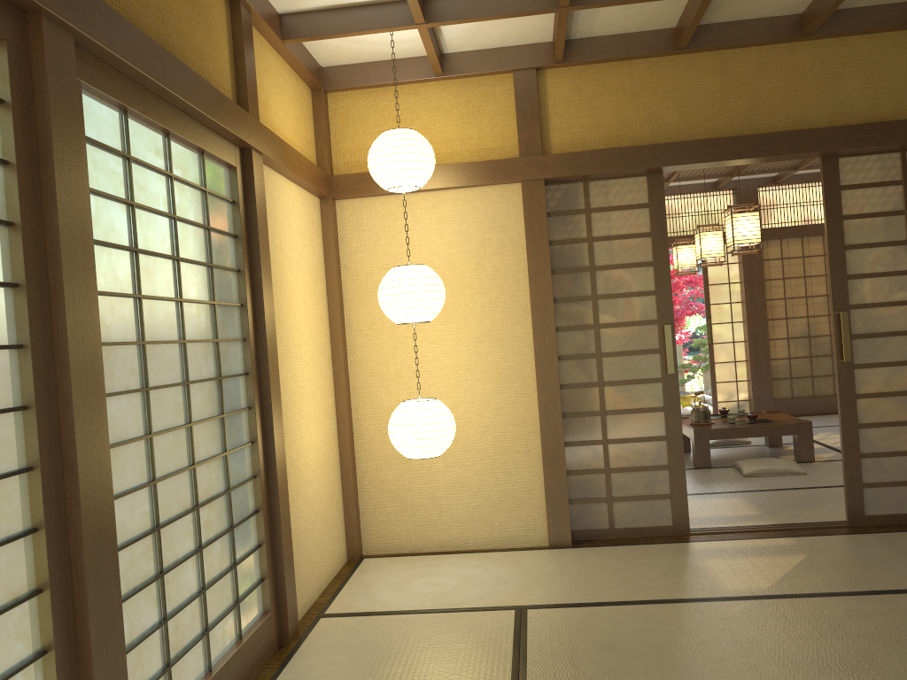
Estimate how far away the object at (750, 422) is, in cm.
704.5
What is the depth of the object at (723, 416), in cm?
761.3
